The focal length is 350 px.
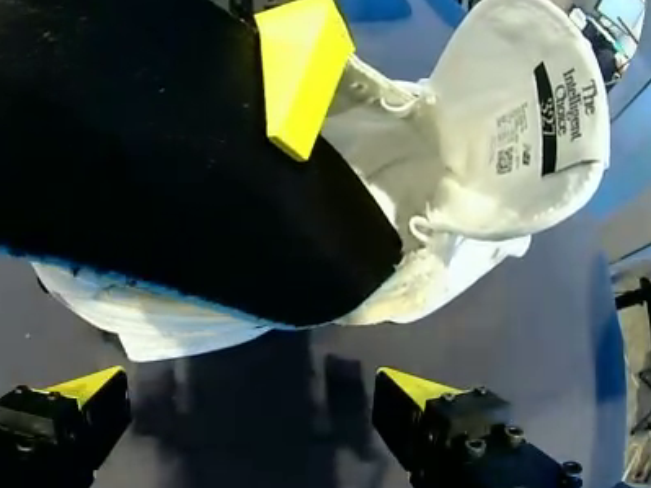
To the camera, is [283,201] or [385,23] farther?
[385,23]

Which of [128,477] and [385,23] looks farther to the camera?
[385,23]

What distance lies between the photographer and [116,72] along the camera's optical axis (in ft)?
0.13

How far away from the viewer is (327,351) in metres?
0.19

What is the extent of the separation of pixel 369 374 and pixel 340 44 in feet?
0.55

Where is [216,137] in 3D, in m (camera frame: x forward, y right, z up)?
(0.058, -0.019, 0.019)

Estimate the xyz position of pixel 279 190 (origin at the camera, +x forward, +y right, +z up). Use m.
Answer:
(0.076, -0.010, 0.012)

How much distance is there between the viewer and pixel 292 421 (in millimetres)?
171

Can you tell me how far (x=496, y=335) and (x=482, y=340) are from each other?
0.048ft

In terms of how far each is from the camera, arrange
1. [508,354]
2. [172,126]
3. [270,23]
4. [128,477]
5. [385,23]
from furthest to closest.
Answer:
[385,23] → [508,354] → [128,477] → [270,23] → [172,126]

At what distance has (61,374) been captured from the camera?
146mm

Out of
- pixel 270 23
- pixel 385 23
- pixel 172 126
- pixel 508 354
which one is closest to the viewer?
pixel 172 126

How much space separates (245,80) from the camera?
66 mm

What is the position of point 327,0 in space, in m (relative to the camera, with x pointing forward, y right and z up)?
(0.067, 0.003, 0.056)

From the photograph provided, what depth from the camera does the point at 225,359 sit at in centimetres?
17.4

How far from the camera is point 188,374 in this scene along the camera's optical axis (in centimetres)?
16.7

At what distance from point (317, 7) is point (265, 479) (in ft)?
0.68

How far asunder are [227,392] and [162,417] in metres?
0.04

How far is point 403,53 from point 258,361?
0.984ft

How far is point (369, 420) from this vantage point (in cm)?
18.0

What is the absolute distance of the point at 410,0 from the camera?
0.35 metres

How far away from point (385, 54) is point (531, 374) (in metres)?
0.30

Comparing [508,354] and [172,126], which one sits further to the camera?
[508,354]
